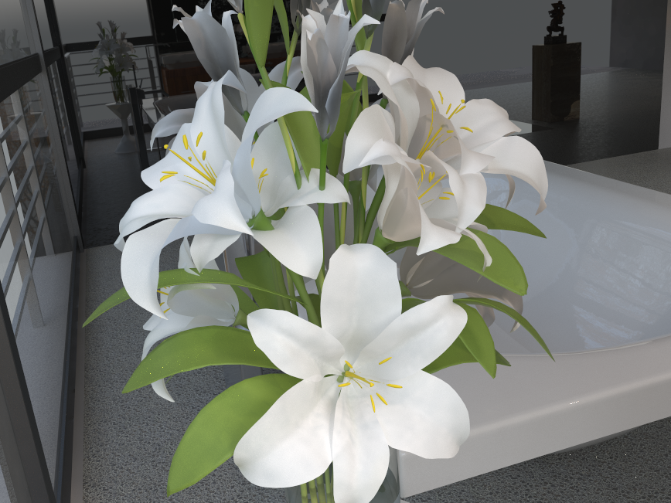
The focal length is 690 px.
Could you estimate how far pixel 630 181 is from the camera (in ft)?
13.9

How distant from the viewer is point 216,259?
6.21 ft

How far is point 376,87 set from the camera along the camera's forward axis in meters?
4.15

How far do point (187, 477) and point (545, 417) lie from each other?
2.39 ft

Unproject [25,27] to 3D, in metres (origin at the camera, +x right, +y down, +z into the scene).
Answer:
(-1.96, -1.41, 4.27)

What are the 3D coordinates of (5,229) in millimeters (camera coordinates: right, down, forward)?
(-1205, -79, 2486)

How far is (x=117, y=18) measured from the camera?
11.7 feet

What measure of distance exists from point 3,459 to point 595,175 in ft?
7.14

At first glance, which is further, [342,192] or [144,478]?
[144,478]

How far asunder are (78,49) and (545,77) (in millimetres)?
2899

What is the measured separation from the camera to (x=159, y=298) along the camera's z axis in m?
3.06

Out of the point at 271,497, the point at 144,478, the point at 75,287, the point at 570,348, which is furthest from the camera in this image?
the point at 75,287

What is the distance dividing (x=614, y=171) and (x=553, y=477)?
10.7 feet

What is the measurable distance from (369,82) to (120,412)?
264 cm

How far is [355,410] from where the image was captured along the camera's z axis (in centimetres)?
60

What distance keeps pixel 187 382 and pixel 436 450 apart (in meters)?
1.87

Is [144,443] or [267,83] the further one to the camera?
[144,443]

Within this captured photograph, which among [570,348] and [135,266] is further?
[570,348]

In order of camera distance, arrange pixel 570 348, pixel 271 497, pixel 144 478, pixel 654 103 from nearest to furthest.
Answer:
1. pixel 271 497
2. pixel 144 478
3. pixel 570 348
4. pixel 654 103

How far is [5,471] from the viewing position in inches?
79.7

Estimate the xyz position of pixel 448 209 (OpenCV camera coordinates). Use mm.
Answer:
(107, -40, 650)

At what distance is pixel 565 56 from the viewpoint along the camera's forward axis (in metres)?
4.52

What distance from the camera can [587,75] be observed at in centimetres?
462
